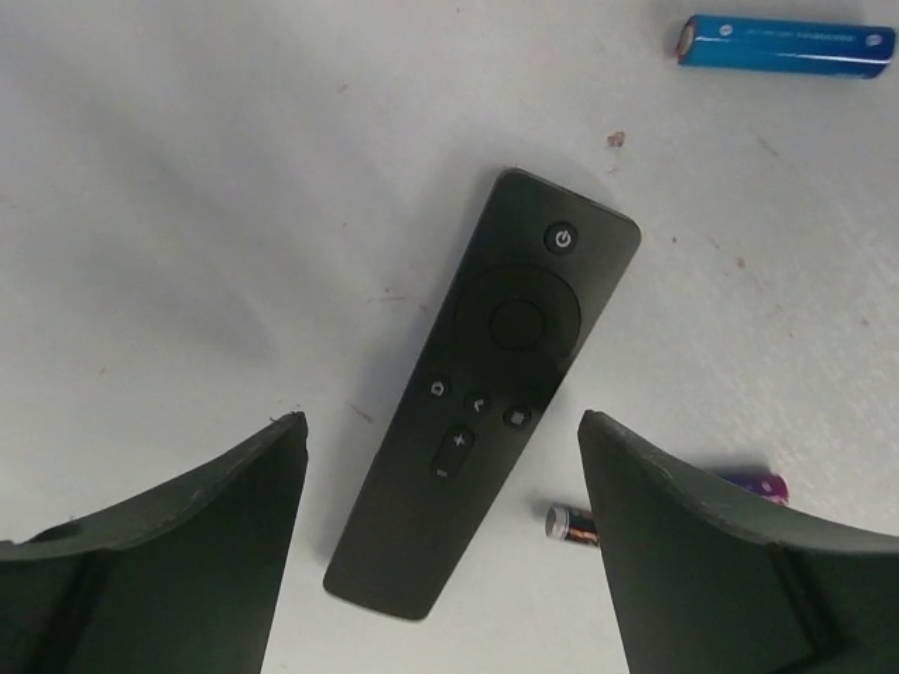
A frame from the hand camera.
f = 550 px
If the robot picked up the blue battery, would it need to carry it left or right to reach the remote? Answer in JSON. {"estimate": "left"}
Would the remote be too wide to fit between fingers spread 80 mm apart? Answer in JSON. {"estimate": false}
Which way, up or down in the image, would the remote have to slide to end up at the blue battery? Answer in JSON. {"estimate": "up"}
